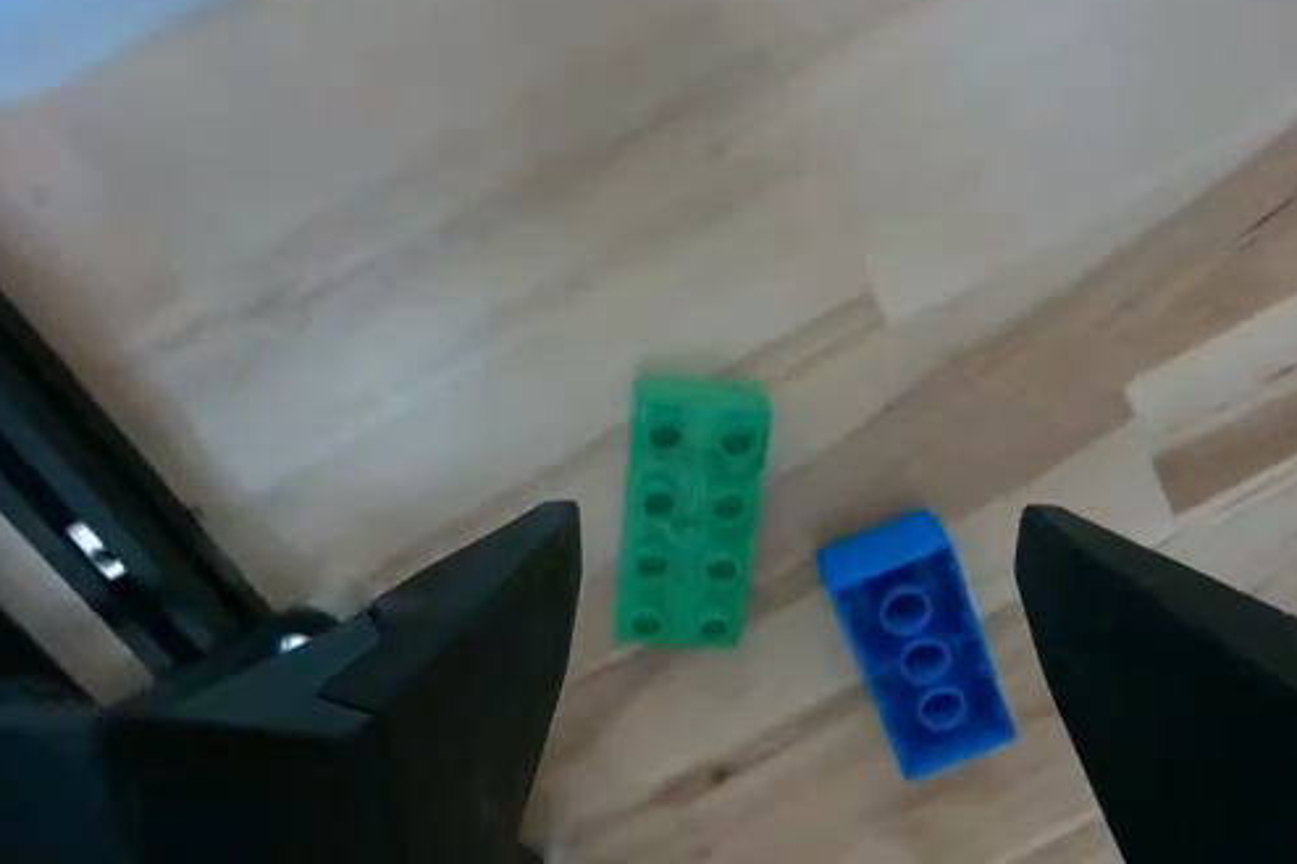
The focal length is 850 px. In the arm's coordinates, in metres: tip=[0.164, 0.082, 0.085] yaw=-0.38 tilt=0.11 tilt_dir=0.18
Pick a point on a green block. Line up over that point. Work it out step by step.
Green block: pixel (699, 416)
Spot straight below the gripper: (743, 358)
Error right in the picture ~ -0.012 m
Error up in the picture ~ -0.009 m
Picture right, in the arm's axes = (cos(yaw), sin(yaw)) = (cos(-0.38), sin(-0.38)) = (0.929, -0.371)
Picture up, in the arm's axes = (-sin(yaw), cos(yaw)) = (0.371, 0.929)
Move = error right * picture right + error up * picture up = -0.012 * (0.929, -0.371) + (-0.009) * (0.371, 0.929) = (-0.014, -0.004) m
Goal = tip + move = (0.164, 0.082) + (-0.014, -0.004) = (0.150, 0.078) m
Distance to move = sqrt((-0.014)**2 + (-0.004)**2) = 0.015 m
Already lined up (within 0.02 m)? 0.015 < 0.02, so yes
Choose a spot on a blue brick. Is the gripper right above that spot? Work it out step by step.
Blue brick: pixel (893, 579)
Spot straight below the gripper: (743, 358)
Error right in the picture ~ 0.036 m
Error up in the picture ~ -0.051 m
Picture right, in the arm's axes = (cos(yaw), sin(yaw)) = (cos(-0.38), sin(-0.38)) = (0.929, -0.371)
Picture up, in the arm's axes = (-sin(yaw), cos(yaw)) = (0.371, 0.929)
Move = error right * picture right + error up * picture up = 0.036 * (0.929, -0.371) + (-0.051) * (0.371, 0.929) = (0.015, -0.061) m
Goal = tip + move = (0.164, 0.082) + (0.015, -0.061) = (0.179, 0.021) m
Distance to move = sqrt(0.015**2 + (-0.061)**2) = 0.063 m
Lined up (within 0.02 m)? 0.063 >= 0.02, so no
